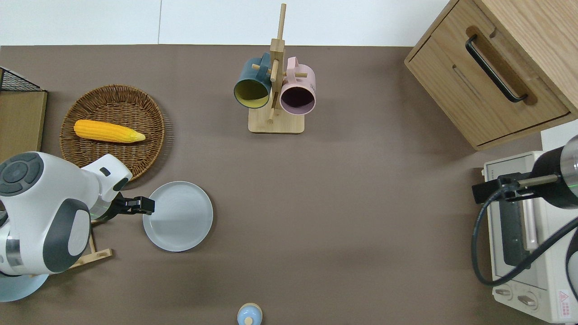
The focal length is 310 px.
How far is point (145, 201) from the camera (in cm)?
68.8
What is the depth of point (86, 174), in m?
0.546
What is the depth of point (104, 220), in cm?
62.8
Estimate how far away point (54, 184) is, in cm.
45.2
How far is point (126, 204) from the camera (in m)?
0.667
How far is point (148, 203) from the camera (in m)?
0.694
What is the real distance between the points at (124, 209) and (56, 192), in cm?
22.4
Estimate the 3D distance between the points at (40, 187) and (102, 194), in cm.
13.4
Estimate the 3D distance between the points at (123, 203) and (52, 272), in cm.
21.1
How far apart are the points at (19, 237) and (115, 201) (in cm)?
19.5
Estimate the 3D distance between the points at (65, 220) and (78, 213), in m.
0.025
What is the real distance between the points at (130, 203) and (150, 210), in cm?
4.7
